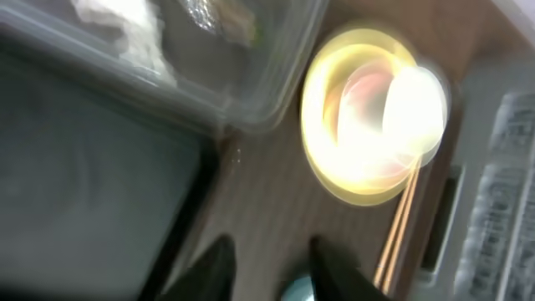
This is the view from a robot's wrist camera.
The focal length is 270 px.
Which direction, right or left, do you sweep the white tissue at (142,28) to get it farther from the gripper, as the camera sees it?

left

I want to add a text label beside the white tissue at (142,28) on its side away from the gripper. Should it go to the right or left of the white tissue at (142,28)?

left

